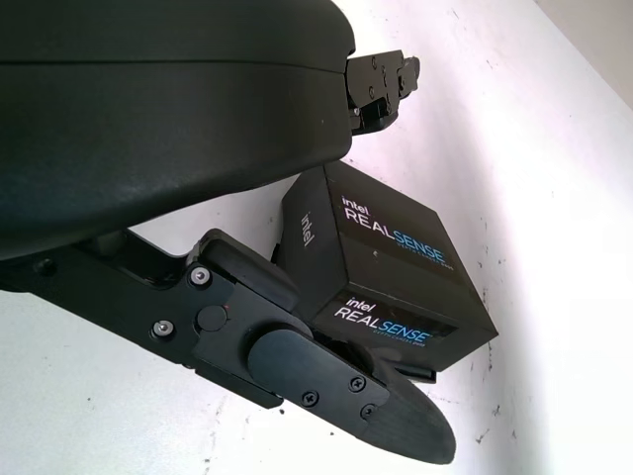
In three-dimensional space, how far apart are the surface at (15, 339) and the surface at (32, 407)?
26 mm or so.
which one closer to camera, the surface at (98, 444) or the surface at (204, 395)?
The surface at (98, 444) is closer to the camera.
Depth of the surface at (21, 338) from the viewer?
Roughly 147 mm from the viewpoint.
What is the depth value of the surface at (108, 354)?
Estimated at 160 mm.
